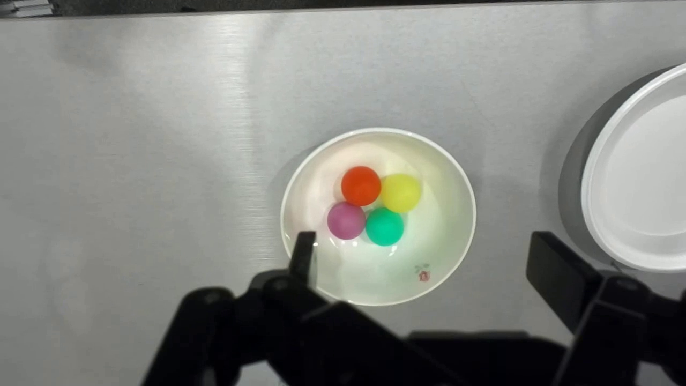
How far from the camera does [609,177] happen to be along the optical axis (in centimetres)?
41.5

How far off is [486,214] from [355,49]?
22.5 centimetres

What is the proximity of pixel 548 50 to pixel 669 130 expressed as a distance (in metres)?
0.154

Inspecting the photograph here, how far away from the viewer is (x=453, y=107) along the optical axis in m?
0.393

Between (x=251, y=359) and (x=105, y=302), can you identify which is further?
(x=105, y=302)

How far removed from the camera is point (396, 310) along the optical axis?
0.482 m

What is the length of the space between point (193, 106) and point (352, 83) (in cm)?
15.9

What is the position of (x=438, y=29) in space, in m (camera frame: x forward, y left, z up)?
(0.367, -0.088, 0.154)

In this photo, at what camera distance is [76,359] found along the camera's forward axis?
0.507 meters

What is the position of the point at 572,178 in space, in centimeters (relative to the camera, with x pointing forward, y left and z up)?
(41.0, -23.7, 1.7)

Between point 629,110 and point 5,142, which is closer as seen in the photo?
point 629,110

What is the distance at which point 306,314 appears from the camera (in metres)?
0.096

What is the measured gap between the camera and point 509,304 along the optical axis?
1.572 feet

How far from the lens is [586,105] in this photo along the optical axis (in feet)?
1.288

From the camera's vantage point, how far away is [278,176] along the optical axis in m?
0.417

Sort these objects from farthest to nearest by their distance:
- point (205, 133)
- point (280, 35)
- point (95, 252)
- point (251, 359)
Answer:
point (95, 252)
point (205, 133)
point (280, 35)
point (251, 359)

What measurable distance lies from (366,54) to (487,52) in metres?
0.115
